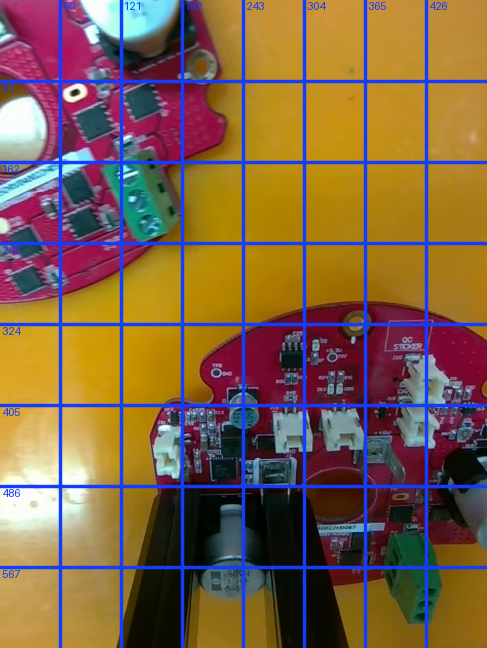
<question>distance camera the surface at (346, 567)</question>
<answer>It's about 12 centimetres away.</answer>
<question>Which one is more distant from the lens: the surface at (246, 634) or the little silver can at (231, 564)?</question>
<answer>the surface at (246, 634)</answer>
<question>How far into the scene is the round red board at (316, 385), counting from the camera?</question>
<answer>Roughly 9 centimetres.</answer>
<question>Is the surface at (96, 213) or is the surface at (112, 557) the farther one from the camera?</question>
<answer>The surface at (112, 557) is further.</answer>
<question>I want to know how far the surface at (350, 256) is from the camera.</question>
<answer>Estimated at 10 centimetres.</answer>
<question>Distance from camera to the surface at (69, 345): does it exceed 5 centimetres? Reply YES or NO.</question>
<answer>YES</answer>
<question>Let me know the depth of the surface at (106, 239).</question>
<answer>I'd say 9 centimetres.</answer>
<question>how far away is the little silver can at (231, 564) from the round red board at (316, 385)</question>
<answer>4 centimetres or so.</answer>
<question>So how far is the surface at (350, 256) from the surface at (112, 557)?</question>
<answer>They're about 11 centimetres apart.</answer>
